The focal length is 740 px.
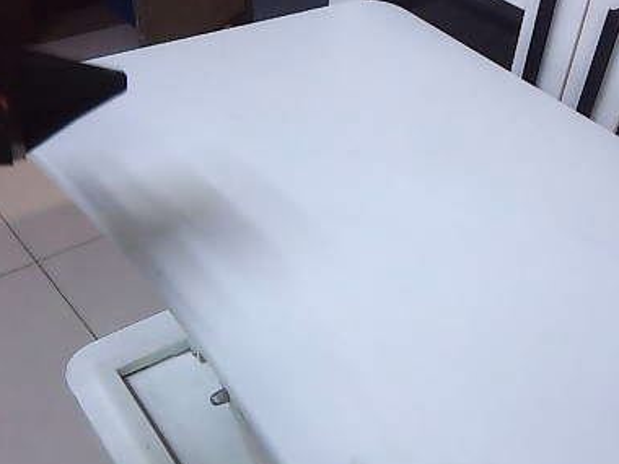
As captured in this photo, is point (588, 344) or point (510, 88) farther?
point (510, 88)

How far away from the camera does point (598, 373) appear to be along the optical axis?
461mm

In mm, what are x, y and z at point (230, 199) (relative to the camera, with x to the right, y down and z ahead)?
(-62, -25, 586)

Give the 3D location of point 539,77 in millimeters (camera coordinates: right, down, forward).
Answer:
(246, -165, 792)

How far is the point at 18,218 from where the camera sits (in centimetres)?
179.9

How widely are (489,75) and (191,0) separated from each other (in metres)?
1.861

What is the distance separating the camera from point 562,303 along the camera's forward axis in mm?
510

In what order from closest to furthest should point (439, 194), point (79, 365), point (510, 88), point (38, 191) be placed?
point (439, 194) → point (510, 88) → point (79, 365) → point (38, 191)

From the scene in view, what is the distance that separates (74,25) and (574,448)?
8.240ft

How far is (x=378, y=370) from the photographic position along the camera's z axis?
45.7cm

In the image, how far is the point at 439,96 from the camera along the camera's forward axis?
0.725 metres

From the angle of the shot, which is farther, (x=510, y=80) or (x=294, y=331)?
(x=510, y=80)

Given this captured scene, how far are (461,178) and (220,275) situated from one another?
22.9cm

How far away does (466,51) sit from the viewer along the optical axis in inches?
31.59

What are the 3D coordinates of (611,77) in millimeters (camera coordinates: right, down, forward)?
(294, -150, 720)

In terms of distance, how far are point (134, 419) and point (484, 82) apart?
0.552 meters

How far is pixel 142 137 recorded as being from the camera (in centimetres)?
64.8

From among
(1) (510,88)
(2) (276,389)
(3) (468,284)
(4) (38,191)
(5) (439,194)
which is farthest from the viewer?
(4) (38,191)

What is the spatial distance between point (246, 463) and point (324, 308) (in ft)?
1.355

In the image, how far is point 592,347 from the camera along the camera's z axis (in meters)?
0.478

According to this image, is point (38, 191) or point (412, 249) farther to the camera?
point (38, 191)

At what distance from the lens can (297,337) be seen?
1.563 feet

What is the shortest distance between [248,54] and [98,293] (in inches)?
38.27
